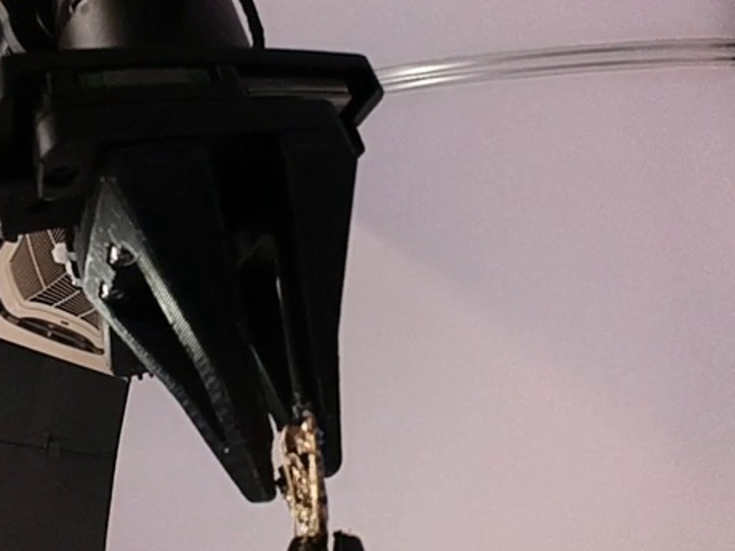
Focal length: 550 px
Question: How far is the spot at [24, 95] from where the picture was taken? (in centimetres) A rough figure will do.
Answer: 8 cm.

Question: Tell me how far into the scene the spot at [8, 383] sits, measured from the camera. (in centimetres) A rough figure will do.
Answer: The spot at [8, 383] sits about 203 cm away.

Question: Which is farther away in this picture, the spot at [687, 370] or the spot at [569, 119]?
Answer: That's the spot at [569, 119].

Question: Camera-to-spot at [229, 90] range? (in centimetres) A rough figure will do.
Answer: Roughly 11 cm from the viewpoint.

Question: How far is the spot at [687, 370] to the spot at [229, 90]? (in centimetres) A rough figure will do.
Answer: The distance is about 62 cm.

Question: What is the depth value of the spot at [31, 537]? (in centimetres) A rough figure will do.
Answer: 193 cm, roughly.

